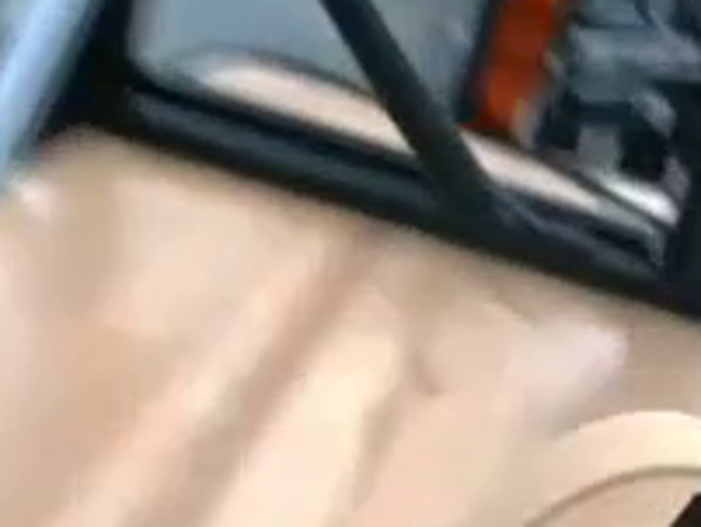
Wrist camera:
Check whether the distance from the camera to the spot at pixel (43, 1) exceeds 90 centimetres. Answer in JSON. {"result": false}
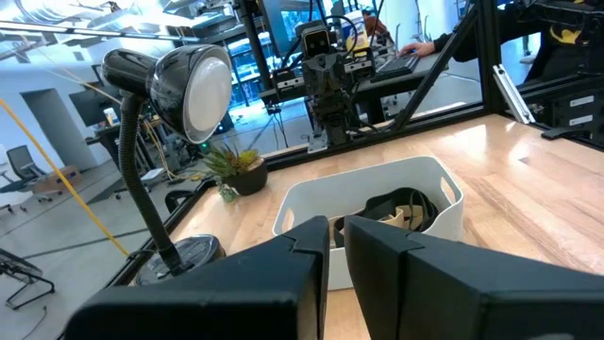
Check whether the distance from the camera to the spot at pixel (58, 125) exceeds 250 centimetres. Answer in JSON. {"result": true}
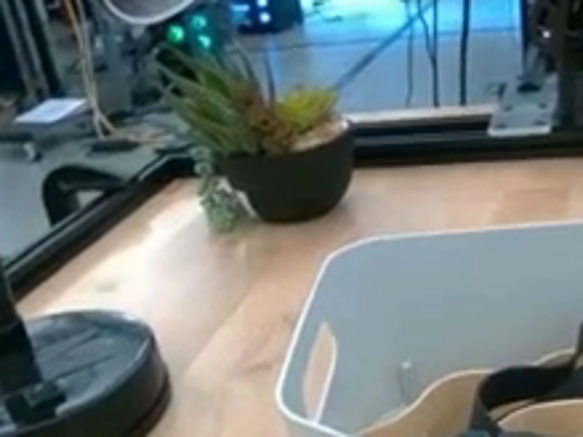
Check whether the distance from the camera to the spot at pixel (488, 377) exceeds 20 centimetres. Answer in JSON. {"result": true}
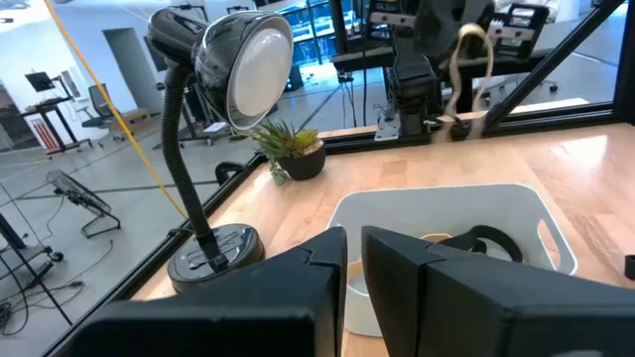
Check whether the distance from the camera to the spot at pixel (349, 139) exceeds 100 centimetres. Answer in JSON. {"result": false}
